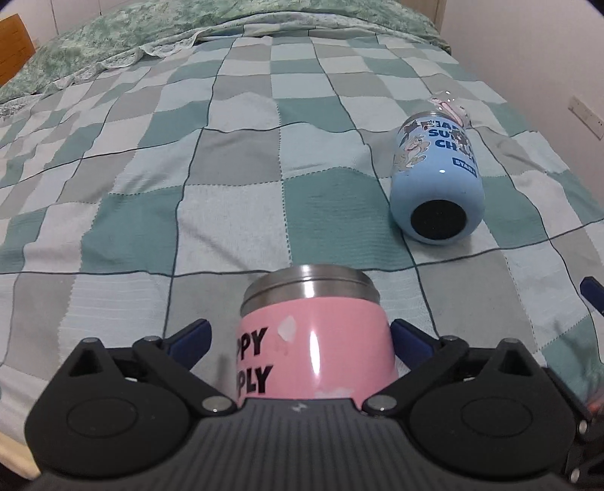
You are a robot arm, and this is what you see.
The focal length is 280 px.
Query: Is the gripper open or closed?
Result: Open, around the pink container
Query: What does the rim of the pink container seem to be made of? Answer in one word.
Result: Metal
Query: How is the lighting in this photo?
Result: The scene is lit by soft, fairly even indoor light.
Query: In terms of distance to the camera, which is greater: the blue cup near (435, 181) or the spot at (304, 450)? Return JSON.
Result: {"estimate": "blue cup near (435, 181)"}
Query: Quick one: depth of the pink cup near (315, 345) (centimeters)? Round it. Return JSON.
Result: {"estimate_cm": 10}
